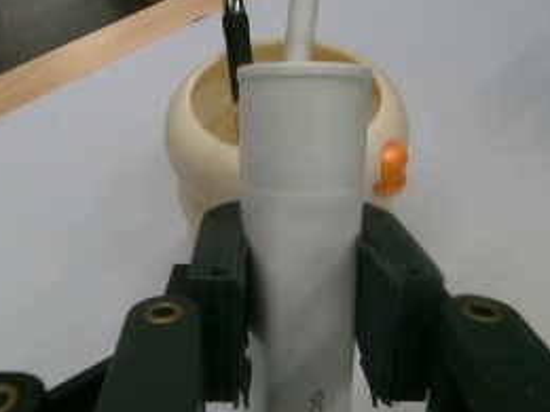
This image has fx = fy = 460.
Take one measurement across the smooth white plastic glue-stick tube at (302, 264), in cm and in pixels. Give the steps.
Physical span ≈ 2.0 cm
Endpoints: (252, 264), (356, 264)
Span in pixels = 356 - 252 = 104 px
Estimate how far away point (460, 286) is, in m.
0.24
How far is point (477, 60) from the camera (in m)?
0.37
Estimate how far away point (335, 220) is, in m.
0.08
